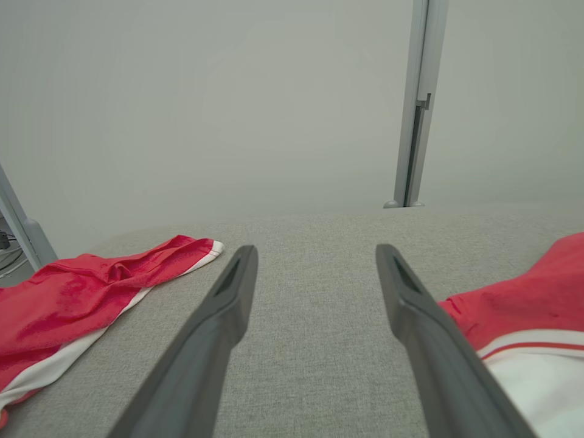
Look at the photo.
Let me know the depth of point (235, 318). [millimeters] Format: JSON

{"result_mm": 80}

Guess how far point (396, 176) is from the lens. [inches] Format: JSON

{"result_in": 29.8}

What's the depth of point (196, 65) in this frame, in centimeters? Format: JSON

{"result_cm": 66.5}

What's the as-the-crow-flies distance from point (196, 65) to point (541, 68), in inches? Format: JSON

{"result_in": 29.9}

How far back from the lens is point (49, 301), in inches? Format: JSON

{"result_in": 10.5}

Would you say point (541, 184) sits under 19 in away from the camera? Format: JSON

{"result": false}

